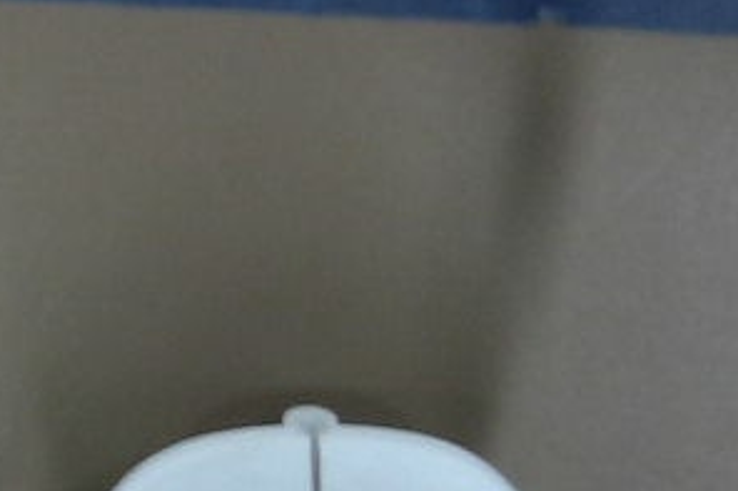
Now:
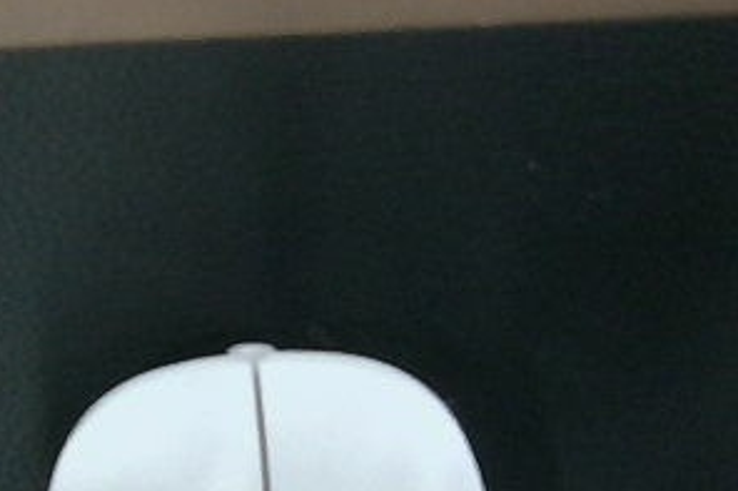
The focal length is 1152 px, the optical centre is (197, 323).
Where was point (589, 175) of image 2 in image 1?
out of view
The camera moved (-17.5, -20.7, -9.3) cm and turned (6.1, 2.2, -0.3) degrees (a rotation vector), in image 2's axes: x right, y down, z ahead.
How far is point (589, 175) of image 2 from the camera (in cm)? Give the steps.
Match in image 1: out of view, so can't triangulate
Depth: about 14.6 cm
